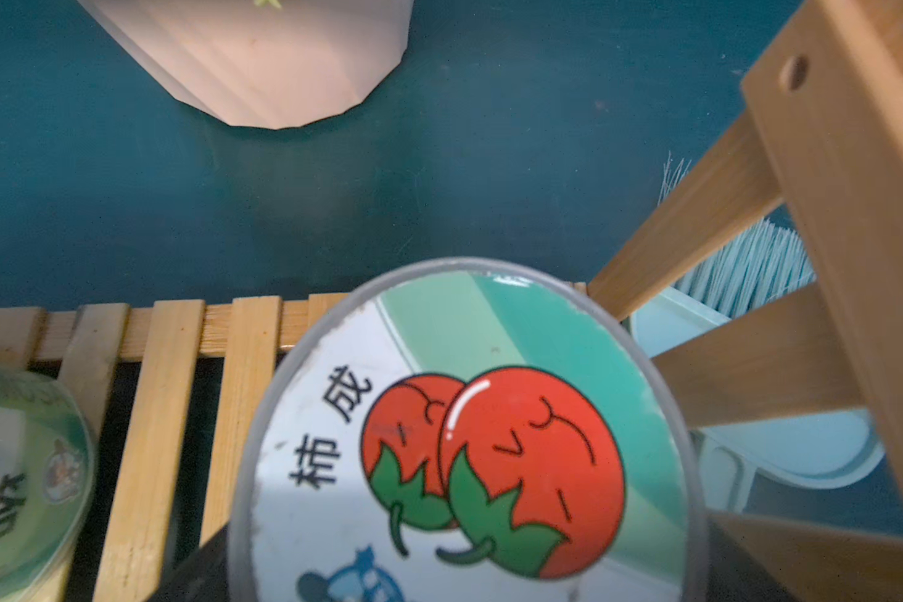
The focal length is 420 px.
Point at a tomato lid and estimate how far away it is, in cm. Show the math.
Position in the image: (470, 522)
Endpoints: (241, 469), (694, 469)
Apparent span = 694 - 241 = 453 px
Actual span ≈ 7.6 cm
Depth = focal length · actual span / apparent span = 420 · 7.6 / 453 = 7.0 cm
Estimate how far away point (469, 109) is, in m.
0.247
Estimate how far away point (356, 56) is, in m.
0.202
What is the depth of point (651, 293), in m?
0.130
